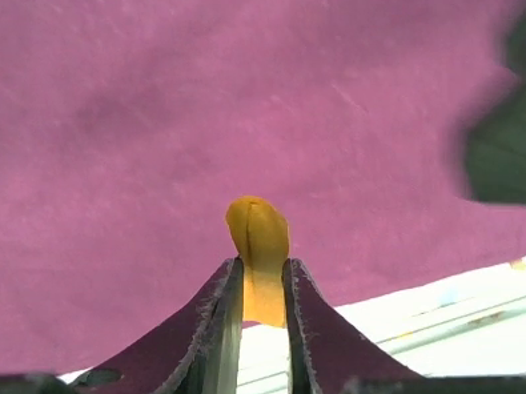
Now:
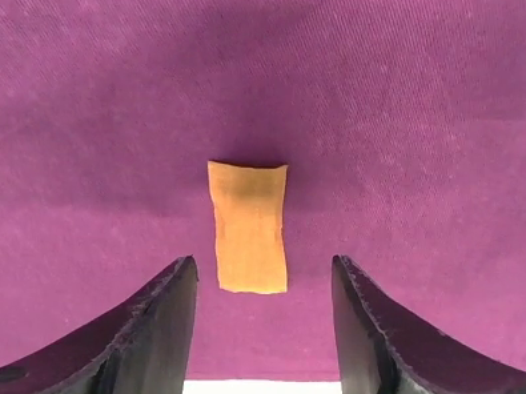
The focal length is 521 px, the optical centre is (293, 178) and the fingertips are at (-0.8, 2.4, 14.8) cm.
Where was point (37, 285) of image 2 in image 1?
[129, 252]
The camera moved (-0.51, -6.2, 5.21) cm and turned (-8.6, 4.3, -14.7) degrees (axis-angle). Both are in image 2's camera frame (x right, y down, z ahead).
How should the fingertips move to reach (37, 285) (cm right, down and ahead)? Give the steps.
Same point in image 1: (129, 252)
Lens distortion: small
With the camera's turn undone = (129, 252) rotated by (8.6, -4.3, 14.7) degrees = (82, 125)
Parallax in y = 125 − 285 = -160 px
Pixels from centre = 125 − 178 = -53 px
Depth = (focal length × move down − pixels from centre × move ahead) / parallax = (521 × (-6.2) − (-53) × 5.21) / (-160) = (-3230.2 − (-276.13)) / (-160) = -2954.07 / (-160) = 18.5 cm
Right of the camera = (x − centre x) × depth / focal length = (37 − 293) × 18.5 / 521 = -9.1 cm
Down from the camera = (y − centre y) × depth / focal length = (285 − 178) × 18.5 / 521 = 3.8 cm
Offset = (right, down, depth) − fingertips = (-9.1, 3.8, 18.5) − (-0.8, 2.4, 14.8) = (-8.3, 1.4, 3.7) cm
Between the fingers? no
